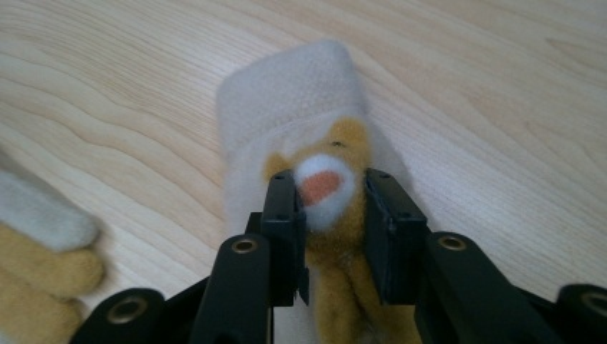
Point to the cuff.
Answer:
(285, 93)

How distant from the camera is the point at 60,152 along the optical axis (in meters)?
0.175

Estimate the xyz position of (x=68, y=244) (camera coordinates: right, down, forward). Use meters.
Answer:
(-0.113, 0.035, 0.148)

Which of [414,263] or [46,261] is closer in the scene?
[414,263]

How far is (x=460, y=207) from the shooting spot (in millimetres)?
154

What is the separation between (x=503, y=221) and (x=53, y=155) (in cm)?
24.3

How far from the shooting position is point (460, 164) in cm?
16.0

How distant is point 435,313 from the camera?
0.210 ft

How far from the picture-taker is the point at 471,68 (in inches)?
6.96

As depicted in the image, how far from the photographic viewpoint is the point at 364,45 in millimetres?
186

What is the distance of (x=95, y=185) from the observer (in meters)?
0.168

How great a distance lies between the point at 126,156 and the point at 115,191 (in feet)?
0.065

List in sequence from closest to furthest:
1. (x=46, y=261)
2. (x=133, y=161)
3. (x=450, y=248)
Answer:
(x=450, y=248)
(x=46, y=261)
(x=133, y=161)

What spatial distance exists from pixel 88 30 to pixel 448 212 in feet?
0.812

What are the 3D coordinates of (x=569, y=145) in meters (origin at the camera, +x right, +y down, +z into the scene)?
(0.138, -0.014, 0.160)

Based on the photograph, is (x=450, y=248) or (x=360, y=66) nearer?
(x=450, y=248)

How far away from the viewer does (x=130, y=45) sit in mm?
197

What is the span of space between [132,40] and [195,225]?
0.428 feet
